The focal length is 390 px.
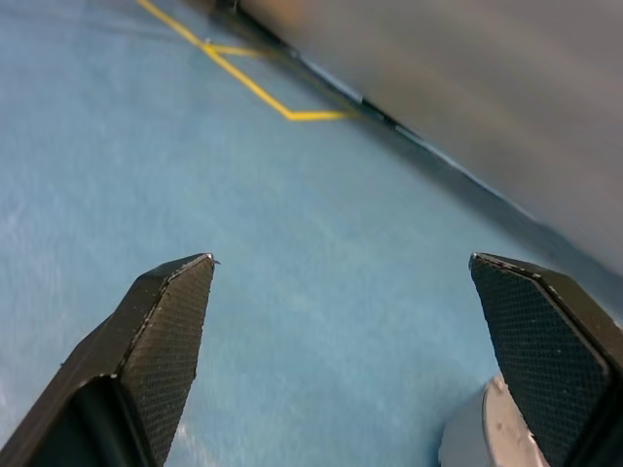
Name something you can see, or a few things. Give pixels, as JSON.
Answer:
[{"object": "housing", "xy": [491, 432]}]

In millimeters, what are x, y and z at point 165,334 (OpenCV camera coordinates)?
(-28, 19, 73)

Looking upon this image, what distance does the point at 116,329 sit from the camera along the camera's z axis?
0.065 metres

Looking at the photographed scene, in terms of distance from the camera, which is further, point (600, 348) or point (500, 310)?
point (500, 310)

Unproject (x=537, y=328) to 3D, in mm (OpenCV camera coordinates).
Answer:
(44, 18, 74)

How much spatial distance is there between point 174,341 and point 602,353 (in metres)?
0.076

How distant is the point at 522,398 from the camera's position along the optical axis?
3.21 inches

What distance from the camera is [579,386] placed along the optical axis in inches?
2.51

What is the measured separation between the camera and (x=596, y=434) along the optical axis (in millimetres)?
62

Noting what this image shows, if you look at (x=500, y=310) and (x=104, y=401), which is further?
(x=500, y=310)

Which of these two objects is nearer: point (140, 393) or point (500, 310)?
point (140, 393)

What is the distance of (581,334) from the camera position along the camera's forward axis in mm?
63

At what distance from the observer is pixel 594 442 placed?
6.2 cm

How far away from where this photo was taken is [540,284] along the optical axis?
0.248 feet

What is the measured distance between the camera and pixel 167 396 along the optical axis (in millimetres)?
74

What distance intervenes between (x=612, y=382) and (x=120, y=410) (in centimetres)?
7.7
